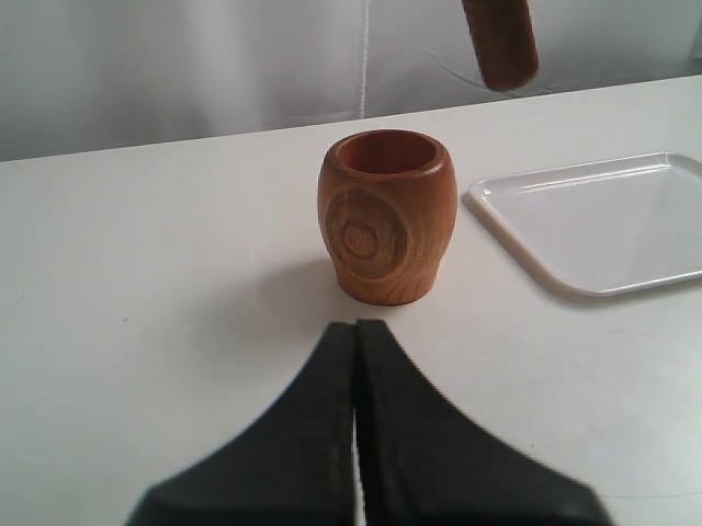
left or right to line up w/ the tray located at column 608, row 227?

right

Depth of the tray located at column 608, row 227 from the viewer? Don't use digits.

forty-four centimetres

